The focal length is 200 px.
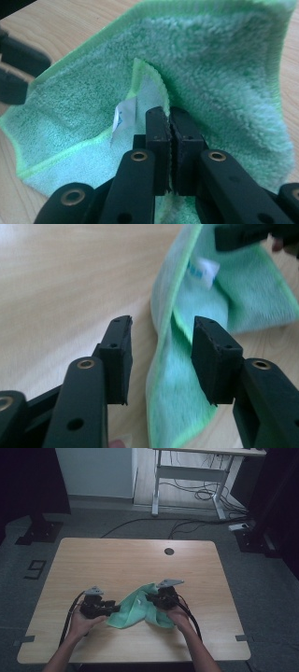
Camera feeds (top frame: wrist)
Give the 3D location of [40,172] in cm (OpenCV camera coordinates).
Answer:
(-9.4, 5.3, 17.5)

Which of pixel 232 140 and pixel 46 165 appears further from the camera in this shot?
pixel 46 165

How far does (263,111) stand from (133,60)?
6.8cm

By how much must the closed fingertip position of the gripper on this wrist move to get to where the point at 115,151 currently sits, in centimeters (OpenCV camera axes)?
(-3.6, 2.6, 5.4)

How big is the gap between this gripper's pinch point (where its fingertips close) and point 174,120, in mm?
20

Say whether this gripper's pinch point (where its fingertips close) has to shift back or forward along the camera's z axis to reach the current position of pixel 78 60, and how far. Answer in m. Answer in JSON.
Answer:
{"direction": "forward", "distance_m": 0.022}

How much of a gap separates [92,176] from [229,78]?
13.0 cm

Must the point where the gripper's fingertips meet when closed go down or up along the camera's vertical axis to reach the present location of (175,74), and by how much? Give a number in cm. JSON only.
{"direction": "up", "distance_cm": 2.4}

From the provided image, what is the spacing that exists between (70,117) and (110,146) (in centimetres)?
4.2

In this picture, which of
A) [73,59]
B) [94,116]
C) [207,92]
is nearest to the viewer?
[207,92]

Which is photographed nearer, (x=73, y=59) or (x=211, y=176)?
(x=211, y=176)

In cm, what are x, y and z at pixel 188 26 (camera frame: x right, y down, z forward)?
(1.5, -3.3, 7.8)

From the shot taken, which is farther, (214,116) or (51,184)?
(51,184)

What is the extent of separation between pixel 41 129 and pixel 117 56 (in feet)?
0.388

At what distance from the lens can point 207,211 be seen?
0.065 metres

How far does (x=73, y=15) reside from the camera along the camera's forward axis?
337 mm

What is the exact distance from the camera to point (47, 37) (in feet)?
1.018

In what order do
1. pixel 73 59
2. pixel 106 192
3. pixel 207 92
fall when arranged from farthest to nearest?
pixel 73 59, pixel 207 92, pixel 106 192

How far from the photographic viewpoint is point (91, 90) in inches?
5.83

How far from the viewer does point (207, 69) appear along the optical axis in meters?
0.084

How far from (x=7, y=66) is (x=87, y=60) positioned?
0.740ft

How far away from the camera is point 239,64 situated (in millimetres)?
79

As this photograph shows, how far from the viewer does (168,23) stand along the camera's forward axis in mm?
82

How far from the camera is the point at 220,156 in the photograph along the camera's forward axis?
2.84 inches

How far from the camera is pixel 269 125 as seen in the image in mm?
81

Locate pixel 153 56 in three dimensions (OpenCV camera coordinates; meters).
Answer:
(0.002, -0.027, 0.097)

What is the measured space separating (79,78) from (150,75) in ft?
0.201
